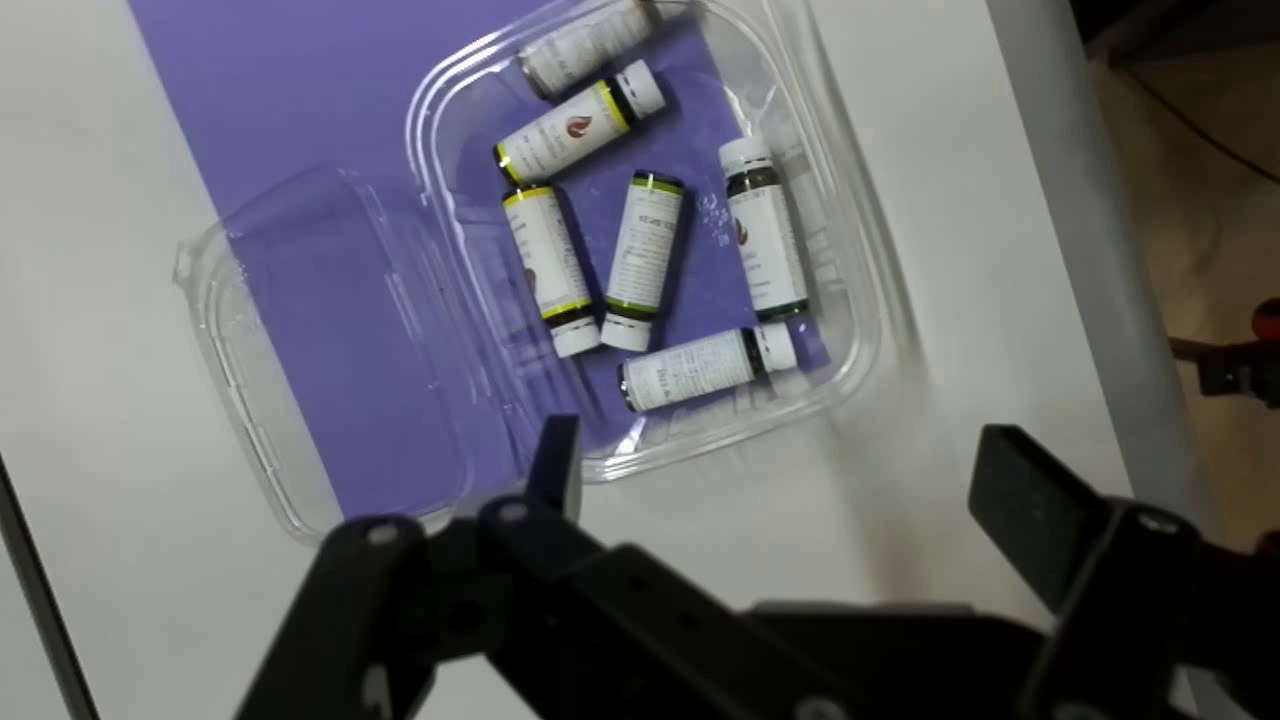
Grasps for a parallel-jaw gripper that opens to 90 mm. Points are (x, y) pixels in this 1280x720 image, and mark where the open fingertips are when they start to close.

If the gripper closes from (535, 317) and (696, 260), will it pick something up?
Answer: Yes

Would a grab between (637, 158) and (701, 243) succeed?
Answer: Yes

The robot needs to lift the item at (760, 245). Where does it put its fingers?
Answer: [[606, 214], [697, 262]]

